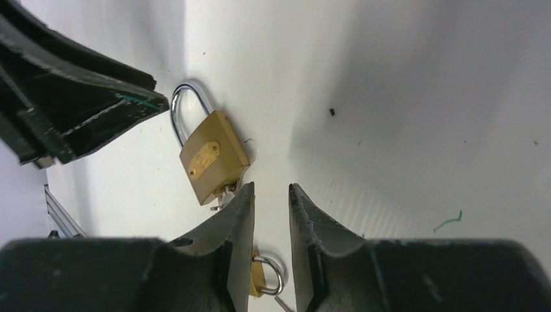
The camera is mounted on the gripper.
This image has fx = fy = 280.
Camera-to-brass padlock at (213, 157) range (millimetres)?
213 mm
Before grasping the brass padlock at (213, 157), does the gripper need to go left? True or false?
True
